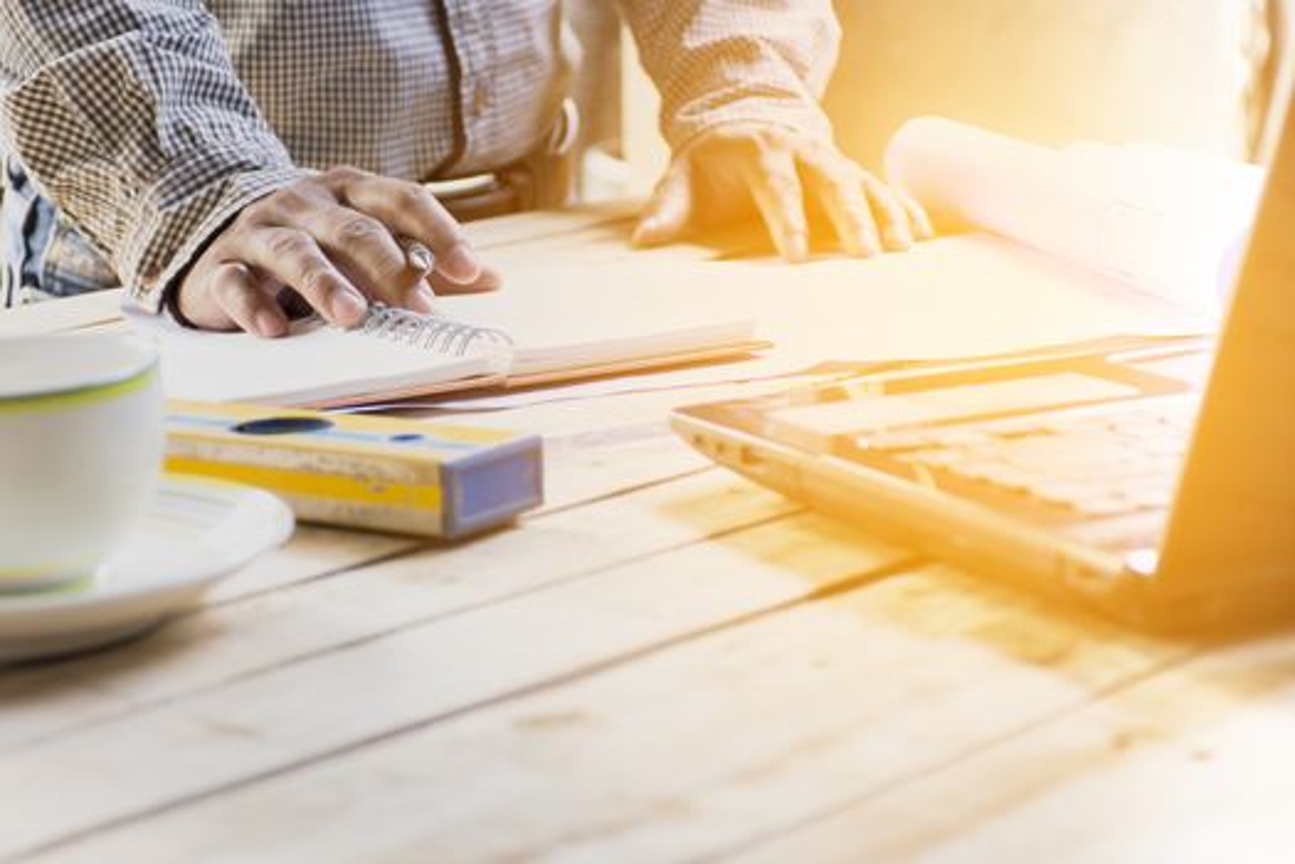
width of the rolled blueprint seen at (x=1089, y=203) in scene: 8 centimetres
the laptop keyboard distance from lens: 125 centimetres
real length of the spiral notebook: 33 centimetres
the rolled blueprint seen at (x=1089, y=203) depth estimate: 181 centimetres
